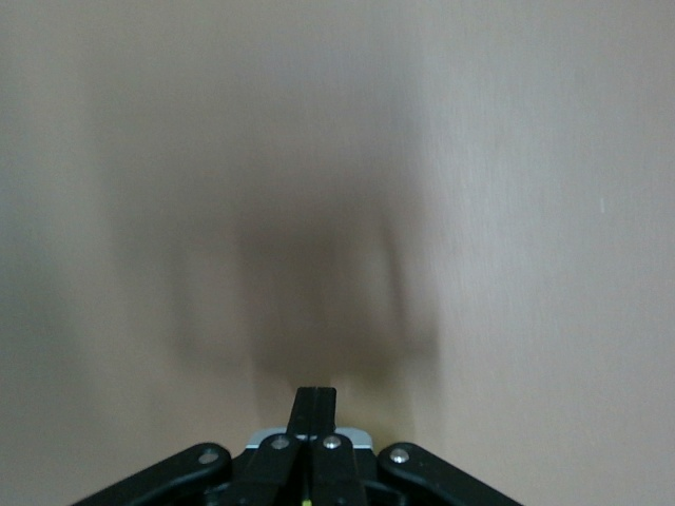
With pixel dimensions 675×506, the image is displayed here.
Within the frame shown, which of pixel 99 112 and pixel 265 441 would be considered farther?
pixel 99 112

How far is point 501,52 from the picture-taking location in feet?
0.467

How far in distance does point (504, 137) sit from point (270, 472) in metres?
0.132

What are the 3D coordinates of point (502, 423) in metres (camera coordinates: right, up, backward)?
(0.065, -0.067, -0.163)

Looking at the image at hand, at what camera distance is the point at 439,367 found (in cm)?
16.2

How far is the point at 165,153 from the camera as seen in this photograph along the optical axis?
6.30 inches

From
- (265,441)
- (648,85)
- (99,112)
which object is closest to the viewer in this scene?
(265,441)

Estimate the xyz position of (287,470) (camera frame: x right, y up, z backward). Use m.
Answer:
(-0.014, -0.056, -0.106)

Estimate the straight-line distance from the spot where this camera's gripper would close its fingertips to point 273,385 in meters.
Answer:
0.021

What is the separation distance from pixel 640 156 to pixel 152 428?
223 millimetres

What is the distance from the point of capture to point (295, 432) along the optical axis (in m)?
0.128

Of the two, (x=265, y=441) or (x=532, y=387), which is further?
(x=532, y=387)

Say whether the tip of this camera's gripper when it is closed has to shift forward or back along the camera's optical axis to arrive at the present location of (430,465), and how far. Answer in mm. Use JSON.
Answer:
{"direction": "back", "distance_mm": 59}

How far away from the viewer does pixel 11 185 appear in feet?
0.552

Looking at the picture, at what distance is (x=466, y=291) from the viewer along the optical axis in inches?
6.16

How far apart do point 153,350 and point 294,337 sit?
0.204ft

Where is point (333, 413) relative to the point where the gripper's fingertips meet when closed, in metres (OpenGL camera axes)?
(0.008, 0.007, 0.019)

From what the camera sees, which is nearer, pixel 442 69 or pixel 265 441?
pixel 265 441

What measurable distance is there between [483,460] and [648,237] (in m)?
0.107

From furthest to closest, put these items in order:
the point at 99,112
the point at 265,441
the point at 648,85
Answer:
the point at 99,112 → the point at 648,85 → the point at 265,441

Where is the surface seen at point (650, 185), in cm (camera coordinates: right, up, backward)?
(11.0, 2.6, -14.4)

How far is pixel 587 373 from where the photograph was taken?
15.7 centimetres

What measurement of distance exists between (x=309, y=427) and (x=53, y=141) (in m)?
0.150

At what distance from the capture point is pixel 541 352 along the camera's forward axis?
0.516 ft

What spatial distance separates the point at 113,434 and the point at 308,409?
0.103 meters

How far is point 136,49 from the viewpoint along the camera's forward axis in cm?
15.5

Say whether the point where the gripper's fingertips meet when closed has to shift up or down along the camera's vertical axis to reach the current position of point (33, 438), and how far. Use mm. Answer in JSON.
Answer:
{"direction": "down", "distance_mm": 21}
